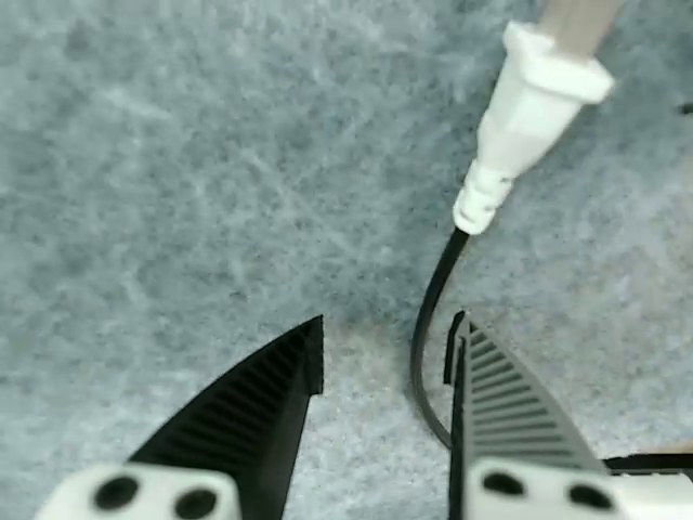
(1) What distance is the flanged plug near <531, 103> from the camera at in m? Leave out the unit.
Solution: 0.088
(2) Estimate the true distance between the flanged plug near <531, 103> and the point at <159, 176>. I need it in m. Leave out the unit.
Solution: 0.071
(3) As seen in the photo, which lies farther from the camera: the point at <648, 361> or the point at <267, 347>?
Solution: point at <648, 361>
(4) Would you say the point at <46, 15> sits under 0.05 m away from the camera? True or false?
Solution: false
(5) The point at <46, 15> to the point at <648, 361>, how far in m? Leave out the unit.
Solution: 0.181
